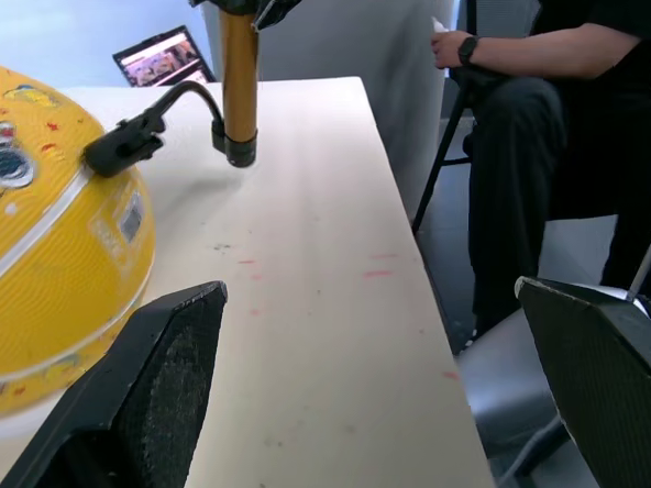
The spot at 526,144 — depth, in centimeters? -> Looks like 77.3cm.
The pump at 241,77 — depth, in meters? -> It's roughly 0.308m from the lens.
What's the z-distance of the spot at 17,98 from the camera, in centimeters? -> I'd say 18.4cm.
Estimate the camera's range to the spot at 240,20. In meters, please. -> The depth is 0.268m.
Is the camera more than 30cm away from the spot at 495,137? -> yes
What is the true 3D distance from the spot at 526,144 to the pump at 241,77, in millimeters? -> The distance is about 630mm.
